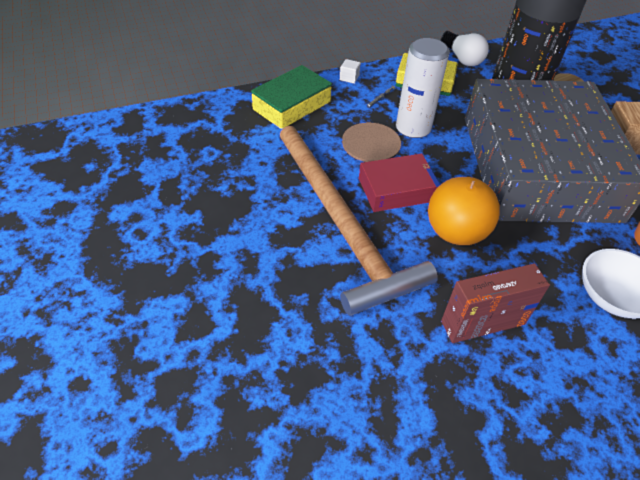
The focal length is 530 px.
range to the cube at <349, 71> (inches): 34
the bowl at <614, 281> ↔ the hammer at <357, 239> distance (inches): 12
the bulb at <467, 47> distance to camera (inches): 35
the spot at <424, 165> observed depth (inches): 28
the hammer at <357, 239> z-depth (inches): 25
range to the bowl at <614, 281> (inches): 25
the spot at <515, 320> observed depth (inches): 23
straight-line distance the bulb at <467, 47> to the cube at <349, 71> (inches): 8
